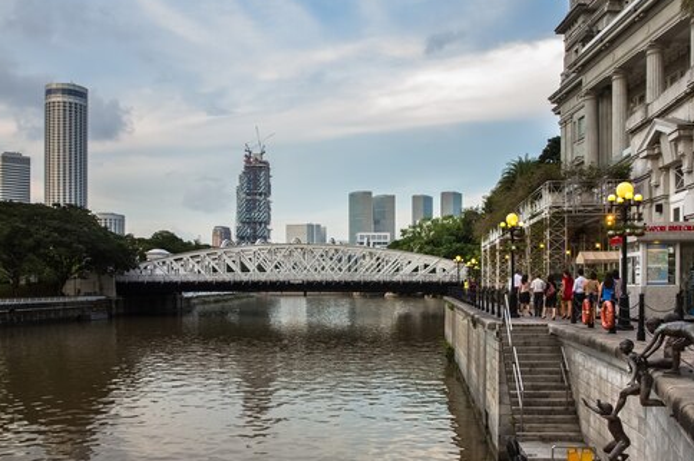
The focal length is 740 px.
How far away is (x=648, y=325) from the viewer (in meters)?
10.9

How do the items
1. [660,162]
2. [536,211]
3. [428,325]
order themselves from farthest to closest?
[428,325], [536,211], [660,162]

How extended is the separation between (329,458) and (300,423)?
180 inches

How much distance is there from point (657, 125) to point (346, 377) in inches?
669

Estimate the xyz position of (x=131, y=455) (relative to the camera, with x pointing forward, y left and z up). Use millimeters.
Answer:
(19441, 5627, -5900)

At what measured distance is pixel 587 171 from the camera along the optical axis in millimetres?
36562

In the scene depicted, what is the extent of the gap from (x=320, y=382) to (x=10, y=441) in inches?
531

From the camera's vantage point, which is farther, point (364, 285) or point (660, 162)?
point (364, 285)

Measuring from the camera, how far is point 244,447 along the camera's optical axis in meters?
20.3

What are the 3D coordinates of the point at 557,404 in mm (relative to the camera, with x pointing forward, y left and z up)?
(16814, -4851, -4024)

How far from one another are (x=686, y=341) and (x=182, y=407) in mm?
19867

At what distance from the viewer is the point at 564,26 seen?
59029mm

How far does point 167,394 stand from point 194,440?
8.20 metres

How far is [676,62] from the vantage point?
3760 centimetres

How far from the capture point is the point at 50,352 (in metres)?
43.3

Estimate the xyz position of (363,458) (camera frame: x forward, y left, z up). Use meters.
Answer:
(18.84, -0.42, -5.87)

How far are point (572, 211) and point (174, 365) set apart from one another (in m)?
21.3

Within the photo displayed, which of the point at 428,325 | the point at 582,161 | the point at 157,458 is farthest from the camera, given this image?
the point at 428,325

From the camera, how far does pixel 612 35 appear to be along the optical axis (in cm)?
4115

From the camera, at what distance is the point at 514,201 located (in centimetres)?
4707

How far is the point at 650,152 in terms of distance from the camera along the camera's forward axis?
104ft

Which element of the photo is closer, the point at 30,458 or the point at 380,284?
the point at 30,458

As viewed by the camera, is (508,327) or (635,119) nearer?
(508,327)
